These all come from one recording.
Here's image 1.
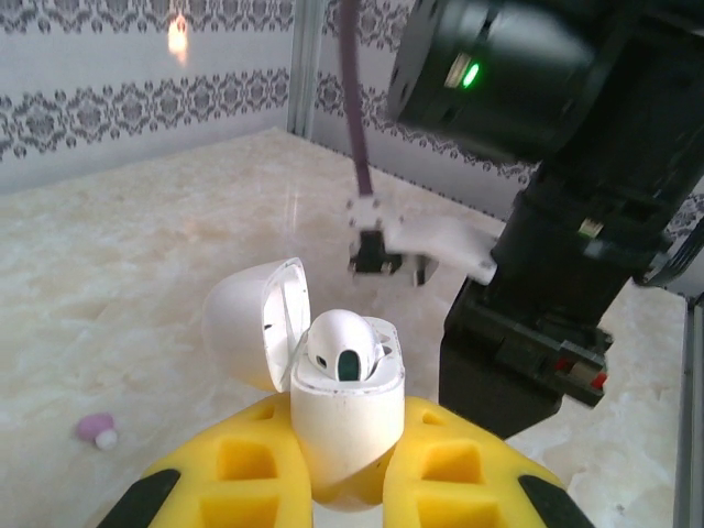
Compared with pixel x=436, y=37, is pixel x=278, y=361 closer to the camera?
yep

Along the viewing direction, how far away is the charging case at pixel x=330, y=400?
approx. 67 mm

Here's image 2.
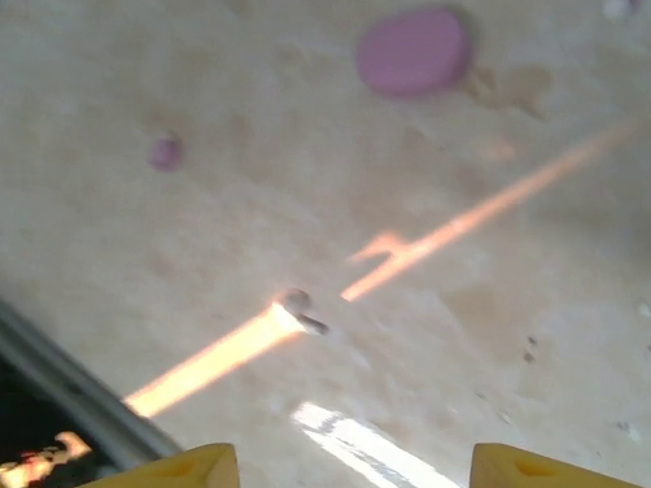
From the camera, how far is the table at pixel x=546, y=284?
approx. 242 mm

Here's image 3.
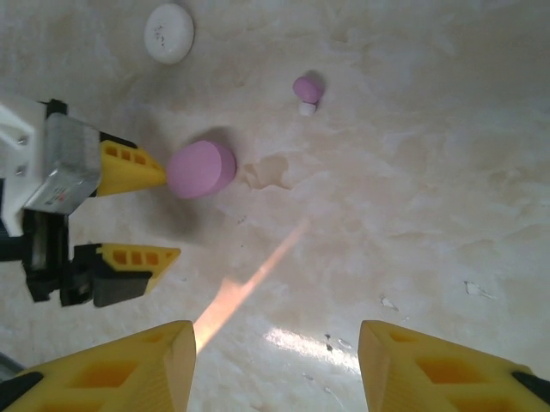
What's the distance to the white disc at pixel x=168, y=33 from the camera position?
approx. 284 mm

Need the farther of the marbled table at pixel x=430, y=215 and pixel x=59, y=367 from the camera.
the marbled table at pixel x=430, y=215

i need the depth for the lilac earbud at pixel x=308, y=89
approx. 233 mm

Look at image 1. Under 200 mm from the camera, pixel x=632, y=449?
nope

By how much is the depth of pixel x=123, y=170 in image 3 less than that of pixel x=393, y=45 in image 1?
455 mm

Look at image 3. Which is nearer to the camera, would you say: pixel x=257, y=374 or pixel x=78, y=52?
pixel x=257, y=374

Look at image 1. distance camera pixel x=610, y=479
approx. 314 mm

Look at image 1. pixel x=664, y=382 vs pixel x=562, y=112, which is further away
pixel x=664, y=382

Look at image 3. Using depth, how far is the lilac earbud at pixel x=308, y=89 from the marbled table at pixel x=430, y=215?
approx. 116 mm

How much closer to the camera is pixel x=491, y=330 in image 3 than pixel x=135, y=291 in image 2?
177 mm

